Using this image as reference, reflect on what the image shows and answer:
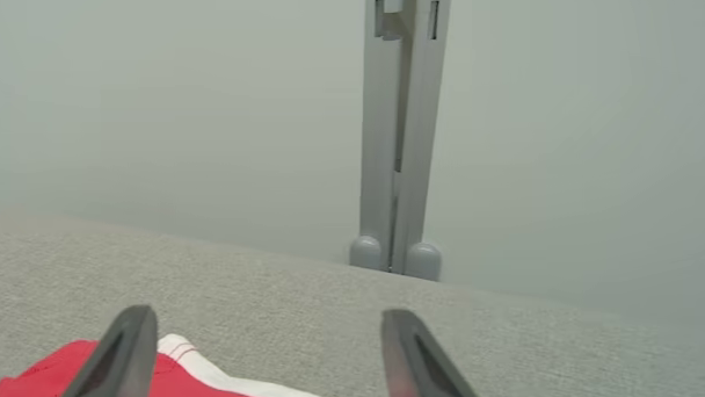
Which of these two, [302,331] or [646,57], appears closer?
[302,331]

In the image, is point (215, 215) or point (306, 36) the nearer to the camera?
point (306, 36)

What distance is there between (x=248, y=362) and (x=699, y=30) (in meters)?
0.48

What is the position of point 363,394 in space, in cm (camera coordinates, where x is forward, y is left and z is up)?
(28.4, -0.6, -9.8)

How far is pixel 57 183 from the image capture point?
0.82m

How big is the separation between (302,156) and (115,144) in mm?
273

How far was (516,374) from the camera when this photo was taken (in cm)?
31.0

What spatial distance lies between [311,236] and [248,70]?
0.22 m

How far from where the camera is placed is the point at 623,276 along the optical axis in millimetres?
657

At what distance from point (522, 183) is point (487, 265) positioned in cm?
10.6

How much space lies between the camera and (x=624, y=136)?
601 mm

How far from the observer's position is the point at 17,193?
0.85 m

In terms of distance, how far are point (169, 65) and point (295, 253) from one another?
0.28 m

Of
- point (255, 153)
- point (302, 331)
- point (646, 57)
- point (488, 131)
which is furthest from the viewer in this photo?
point (255, 153)

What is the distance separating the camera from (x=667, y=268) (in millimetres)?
641

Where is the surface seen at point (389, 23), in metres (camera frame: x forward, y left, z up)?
(0.617, -0.034, 0.173)

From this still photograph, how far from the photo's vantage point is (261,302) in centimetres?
36.0

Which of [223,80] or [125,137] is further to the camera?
[125,137]

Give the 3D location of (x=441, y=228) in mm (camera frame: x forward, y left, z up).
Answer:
(694, -101, -36)

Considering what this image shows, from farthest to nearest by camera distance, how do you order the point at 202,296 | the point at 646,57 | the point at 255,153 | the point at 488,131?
the point at 255,153, the point at 488,131, the point at 646,57, the point at 202,296

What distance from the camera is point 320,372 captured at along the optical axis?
0.30 m

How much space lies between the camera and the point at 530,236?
2.188 feet

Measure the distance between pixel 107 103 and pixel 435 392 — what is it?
0.75 m
